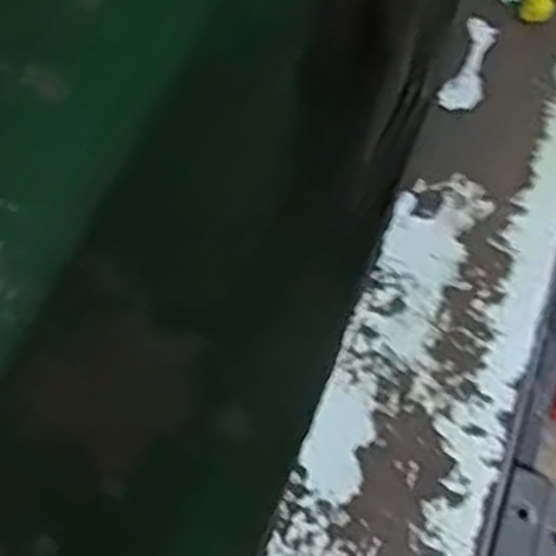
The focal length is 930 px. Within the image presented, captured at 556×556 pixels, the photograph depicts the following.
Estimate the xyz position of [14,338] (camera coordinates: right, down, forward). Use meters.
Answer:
(-0.533, 0.122, 1.854)

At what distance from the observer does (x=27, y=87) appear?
7.541 feet

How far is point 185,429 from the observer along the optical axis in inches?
69.89

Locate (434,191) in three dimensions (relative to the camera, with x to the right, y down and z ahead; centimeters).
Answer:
(15.1, -8.2, 92.9)

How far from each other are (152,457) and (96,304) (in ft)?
1.103

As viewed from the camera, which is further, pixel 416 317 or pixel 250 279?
pixel 250 279

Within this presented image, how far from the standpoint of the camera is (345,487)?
0.736 m

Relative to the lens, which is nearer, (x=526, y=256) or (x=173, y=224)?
(x=526, y=256)

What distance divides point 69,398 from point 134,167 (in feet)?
1.792

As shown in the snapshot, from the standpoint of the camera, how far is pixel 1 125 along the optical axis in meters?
2.243

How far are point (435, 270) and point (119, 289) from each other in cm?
111.5

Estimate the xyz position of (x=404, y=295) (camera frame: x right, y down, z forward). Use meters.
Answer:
(0.114, 0.017, 0.851)

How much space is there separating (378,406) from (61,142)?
5.134 feet

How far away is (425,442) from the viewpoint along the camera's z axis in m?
0.759

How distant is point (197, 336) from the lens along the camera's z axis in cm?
182.8

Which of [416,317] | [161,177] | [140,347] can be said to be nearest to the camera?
[416,317]

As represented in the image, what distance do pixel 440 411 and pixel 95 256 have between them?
128.5 cm

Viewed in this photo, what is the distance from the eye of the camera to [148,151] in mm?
2046

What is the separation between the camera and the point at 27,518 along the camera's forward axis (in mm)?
1677

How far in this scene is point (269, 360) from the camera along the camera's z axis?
1.802 meters

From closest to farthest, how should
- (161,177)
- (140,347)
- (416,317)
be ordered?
(416,317)
(140,347)
(161,177)

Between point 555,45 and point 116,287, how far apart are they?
1.088 meters
